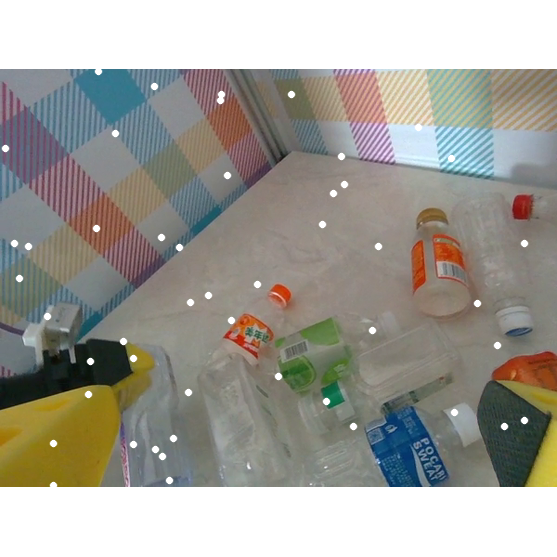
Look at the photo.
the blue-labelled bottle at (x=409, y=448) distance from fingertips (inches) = 9.4
